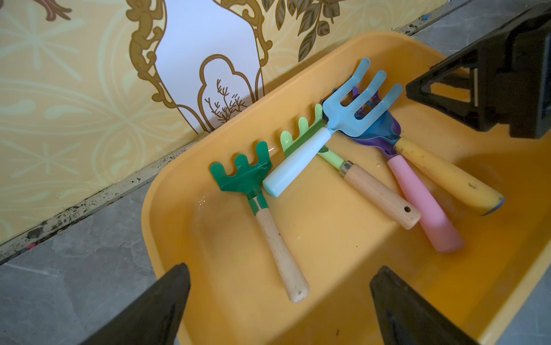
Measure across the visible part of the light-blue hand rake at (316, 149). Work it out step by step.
Physical span ≈ 20.5 cm
Endpoints: (274, 196), (385, 73)
Span in pixels = √((385 - 274)² + (196 - 73)²) = 166 px
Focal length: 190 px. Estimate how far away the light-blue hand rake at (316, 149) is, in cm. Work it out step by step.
Depth = focal length · physical span / span in pixels = 190 · 20.5 / 166 = 23.5 cm
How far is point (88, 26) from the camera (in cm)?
15.9
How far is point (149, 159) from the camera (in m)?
0.29
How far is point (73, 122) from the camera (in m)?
0.20
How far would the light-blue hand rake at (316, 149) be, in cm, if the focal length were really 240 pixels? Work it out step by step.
Depth = focal length · physical span / span in pixels = 240 · 20.5 / 166 = 29.6 cm
